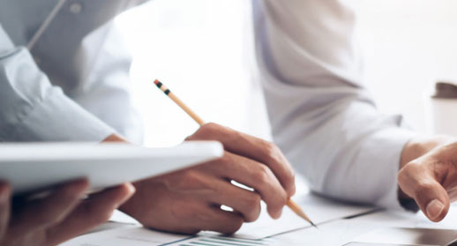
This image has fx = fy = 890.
(1) How far into the scene is the pencil seen at <201, 122>, counting from the camera in centimeters?
Solution: about 72.3 cm
(2) How far into the scene is pixel <67, 151>, counting from the camera in centimeters?
Solution: about 44.8 cm
(3) How far into the scene is pixel <320, 53>, counting from the camera in centimeters?
Solution: about 99.3 cm
